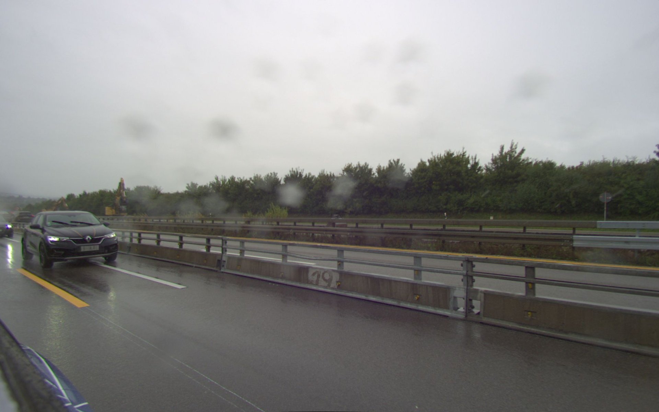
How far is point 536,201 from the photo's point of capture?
3222 cm

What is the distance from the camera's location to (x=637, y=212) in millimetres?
27764

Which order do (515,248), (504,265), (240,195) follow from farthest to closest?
(240,195) > (515,248) > (504,265)

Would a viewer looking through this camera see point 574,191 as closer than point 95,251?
No

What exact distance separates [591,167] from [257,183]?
46197 millimetres

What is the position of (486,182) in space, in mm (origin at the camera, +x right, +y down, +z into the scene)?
(18589, -2505, 39199)

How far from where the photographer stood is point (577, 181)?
30.8 metres

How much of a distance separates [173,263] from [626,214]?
3412 cm

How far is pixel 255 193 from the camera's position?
204 ft

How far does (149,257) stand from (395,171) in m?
35.5

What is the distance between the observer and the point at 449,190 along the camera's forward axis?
1548 inches

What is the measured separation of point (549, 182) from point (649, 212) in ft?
24.2

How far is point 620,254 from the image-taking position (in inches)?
377

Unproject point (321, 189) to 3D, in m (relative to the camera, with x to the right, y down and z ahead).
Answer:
(-0.50, -2.16, 50.54)

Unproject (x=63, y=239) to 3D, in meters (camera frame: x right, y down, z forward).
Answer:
(-7.55, 0.97, 9.91)

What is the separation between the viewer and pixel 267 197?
59.0 m

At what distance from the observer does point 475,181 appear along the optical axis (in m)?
36.2

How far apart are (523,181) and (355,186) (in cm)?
1926

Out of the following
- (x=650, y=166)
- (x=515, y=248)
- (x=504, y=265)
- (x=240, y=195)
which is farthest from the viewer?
(x=240, y=195)

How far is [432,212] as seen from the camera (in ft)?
127

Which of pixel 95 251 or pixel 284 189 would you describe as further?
pixel 284 189

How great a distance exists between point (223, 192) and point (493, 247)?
60711mm

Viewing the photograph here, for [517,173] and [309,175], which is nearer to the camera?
[517,173]
